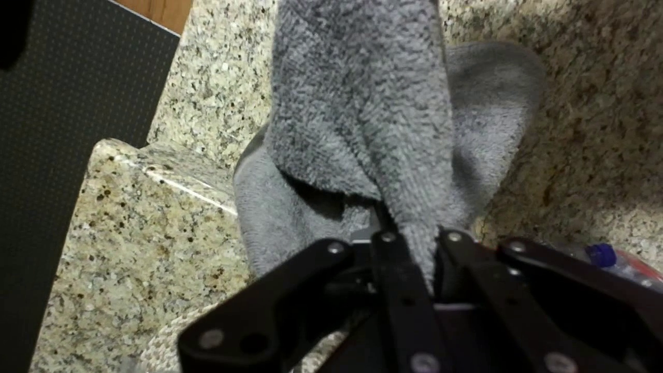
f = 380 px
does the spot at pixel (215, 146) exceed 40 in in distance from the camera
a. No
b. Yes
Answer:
a.
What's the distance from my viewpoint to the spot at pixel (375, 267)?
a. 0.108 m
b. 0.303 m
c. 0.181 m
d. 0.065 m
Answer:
a.
